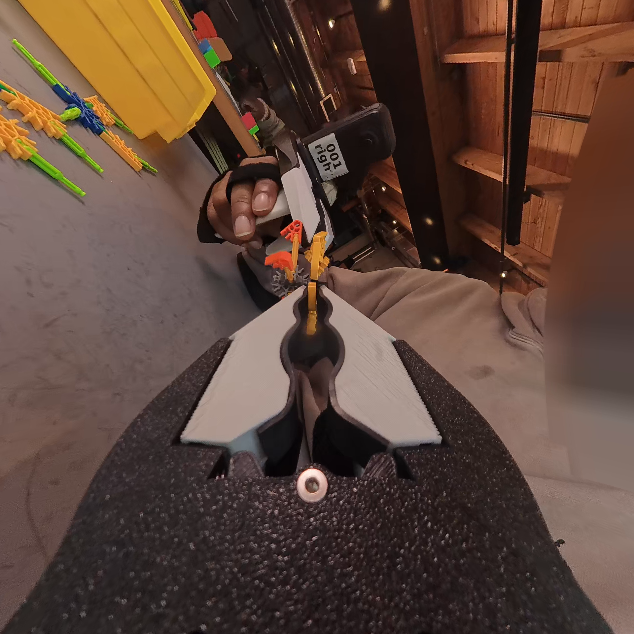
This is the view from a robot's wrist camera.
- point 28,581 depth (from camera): 8.0 cm
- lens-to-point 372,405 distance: 7.3 cm
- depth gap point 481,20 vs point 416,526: 277.5 cm
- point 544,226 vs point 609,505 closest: Point 609,505
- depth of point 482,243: 476.1 cm
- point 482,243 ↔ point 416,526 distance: 572.1 cm
